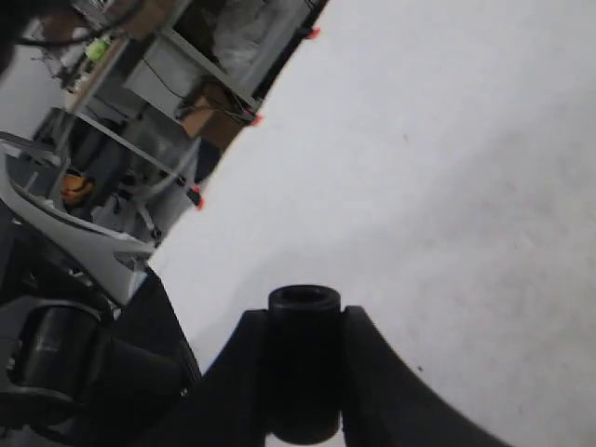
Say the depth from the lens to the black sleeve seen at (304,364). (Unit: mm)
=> 104 millimetres
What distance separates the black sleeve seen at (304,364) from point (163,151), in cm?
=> 269.0 centimetres
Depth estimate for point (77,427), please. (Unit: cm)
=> 39.0 centimetres
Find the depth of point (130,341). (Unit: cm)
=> 59.2 centimetres
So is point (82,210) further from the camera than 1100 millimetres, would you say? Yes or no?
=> Yes
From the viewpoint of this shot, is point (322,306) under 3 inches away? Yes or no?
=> No
